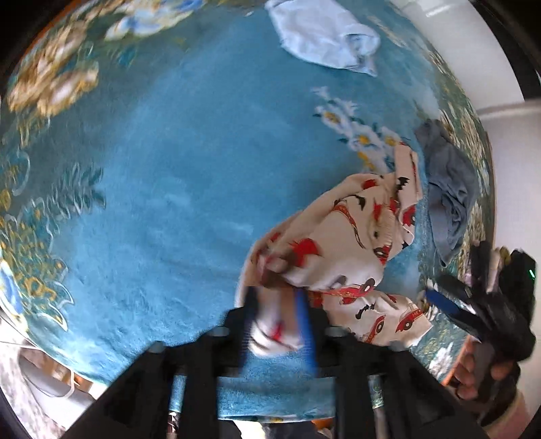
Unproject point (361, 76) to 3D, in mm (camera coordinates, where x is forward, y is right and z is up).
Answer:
(302, 179, 329)

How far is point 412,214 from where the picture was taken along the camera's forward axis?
0.297 meters

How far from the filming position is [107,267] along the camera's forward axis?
7.19 inches

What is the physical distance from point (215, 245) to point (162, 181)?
96mm

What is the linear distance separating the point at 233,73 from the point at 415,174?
13.46 inches

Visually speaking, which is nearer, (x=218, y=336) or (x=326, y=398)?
(x=218, y=336)

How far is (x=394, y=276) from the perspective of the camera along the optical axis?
0.317m

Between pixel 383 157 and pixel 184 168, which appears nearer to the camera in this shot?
pixel 184 168

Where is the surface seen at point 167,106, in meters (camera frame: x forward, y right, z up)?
(0.200, -0.134, 0.165)

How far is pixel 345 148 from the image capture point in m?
0.283

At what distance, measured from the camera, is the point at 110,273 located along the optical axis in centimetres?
18.4

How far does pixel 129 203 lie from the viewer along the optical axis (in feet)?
0.632

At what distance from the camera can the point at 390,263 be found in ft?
1.025

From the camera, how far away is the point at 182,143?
0.210 m

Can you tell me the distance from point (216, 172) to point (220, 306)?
6.08 inches

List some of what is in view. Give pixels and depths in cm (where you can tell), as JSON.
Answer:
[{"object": "cream car-print garment", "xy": [355, 233]}, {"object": "blue bedspread", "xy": [176, 189], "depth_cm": 21.0}]

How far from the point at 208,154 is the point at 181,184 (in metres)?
0.047

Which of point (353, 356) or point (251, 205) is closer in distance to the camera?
point (353, 356)
